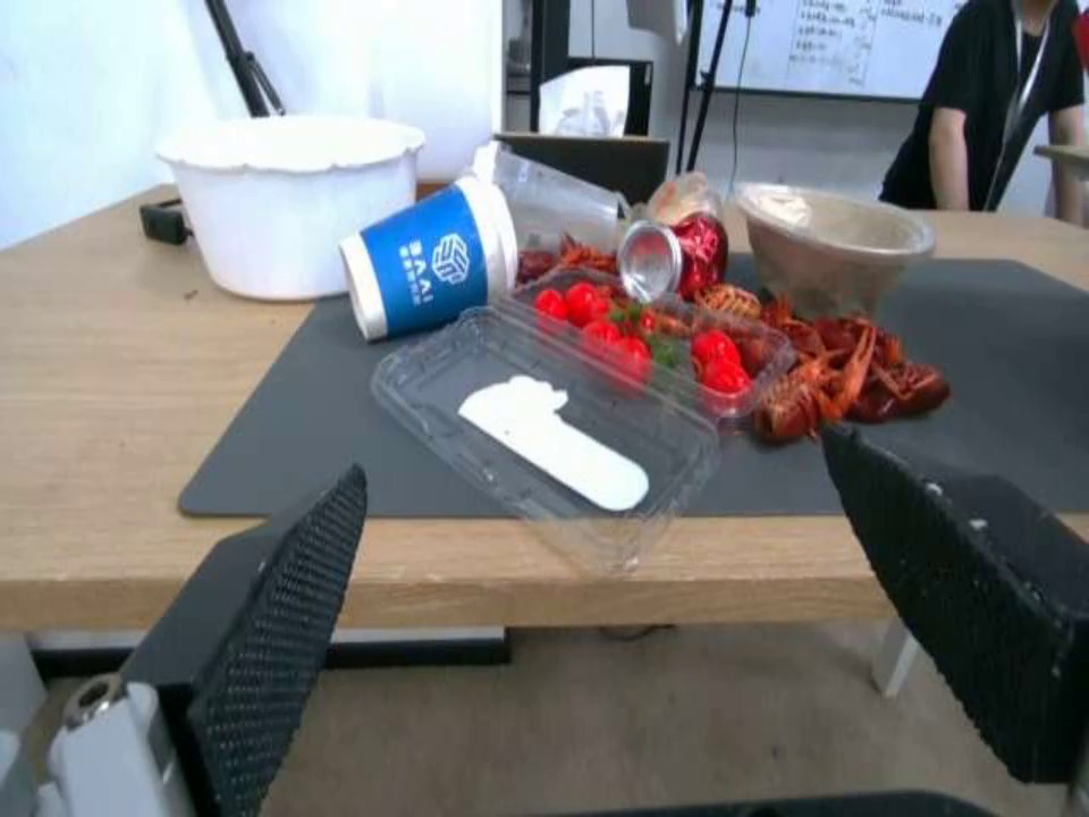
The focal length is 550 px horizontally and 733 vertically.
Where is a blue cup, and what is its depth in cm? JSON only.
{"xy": [432, 262], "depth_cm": 38.9}
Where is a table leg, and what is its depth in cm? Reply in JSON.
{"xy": [897, 650], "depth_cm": 108.2}
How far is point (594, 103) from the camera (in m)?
0.708
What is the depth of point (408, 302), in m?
0.389
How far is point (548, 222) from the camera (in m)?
0.520
